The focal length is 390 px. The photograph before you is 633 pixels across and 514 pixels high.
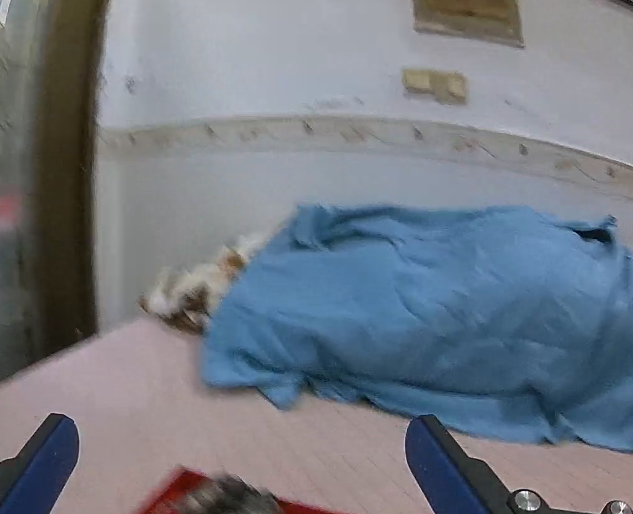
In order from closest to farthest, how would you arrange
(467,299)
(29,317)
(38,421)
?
(38,421) → (467,299) → (29,317)

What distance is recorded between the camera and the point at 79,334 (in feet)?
3.535

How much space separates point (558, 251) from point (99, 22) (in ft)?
4.821

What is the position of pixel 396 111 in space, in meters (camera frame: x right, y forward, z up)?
(0.227, 0.982, 0.392)

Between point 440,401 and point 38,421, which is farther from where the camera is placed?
point 440,401

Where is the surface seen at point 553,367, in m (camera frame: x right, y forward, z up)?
(0.453, 0.605, -0.183)

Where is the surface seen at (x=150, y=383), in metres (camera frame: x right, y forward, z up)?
(-0.291, 0.617, -0.224)

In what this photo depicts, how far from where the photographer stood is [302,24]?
1003mm

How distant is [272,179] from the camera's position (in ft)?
3.503

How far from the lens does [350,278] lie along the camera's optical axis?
0.818m

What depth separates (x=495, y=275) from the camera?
701 millimetres

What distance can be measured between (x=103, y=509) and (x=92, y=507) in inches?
0.57

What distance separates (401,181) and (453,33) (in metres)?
0.475

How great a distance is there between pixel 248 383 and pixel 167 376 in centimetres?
15.4

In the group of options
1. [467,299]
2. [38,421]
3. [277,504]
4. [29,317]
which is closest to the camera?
[277,504]

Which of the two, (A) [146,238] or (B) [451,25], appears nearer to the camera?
(B) [451,25]

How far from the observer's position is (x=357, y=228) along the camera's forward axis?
95.3cm

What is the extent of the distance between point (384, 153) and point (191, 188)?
0.575m

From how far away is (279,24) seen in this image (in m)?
1.015

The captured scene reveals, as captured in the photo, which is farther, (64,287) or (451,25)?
(64,287)

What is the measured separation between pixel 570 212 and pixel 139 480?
1135 mm

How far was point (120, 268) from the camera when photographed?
3.991 ft

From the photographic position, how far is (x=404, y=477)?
46.1 centimetres
